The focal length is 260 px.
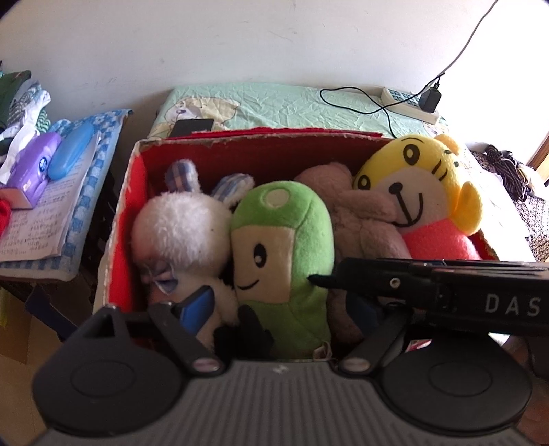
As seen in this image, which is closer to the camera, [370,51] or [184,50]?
[184,50]

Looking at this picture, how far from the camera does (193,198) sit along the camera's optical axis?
16.0cm

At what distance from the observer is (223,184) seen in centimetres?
21.5

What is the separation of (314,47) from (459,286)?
2.029 ft

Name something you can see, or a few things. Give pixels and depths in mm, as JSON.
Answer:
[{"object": "white rabbit", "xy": [178, 233], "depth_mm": 143}]

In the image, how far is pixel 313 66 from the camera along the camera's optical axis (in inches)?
21.04

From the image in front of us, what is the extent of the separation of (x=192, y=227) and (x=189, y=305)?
5.6 centimetres

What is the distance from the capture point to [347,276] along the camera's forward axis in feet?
0.406

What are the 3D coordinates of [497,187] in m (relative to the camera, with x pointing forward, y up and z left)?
(0.659, 0.142, -0.766)

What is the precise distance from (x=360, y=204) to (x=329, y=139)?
2.90 inches

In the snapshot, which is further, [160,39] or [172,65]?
[172,65]

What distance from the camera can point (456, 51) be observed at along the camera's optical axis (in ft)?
1.556

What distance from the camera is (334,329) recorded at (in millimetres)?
151

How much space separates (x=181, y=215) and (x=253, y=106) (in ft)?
1.342

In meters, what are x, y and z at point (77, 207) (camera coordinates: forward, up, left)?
(0.297, 0.031, 0.315)

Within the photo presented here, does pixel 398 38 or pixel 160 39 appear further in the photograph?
pixel 398 38

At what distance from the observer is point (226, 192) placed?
208 mm

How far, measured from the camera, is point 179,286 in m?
0.146
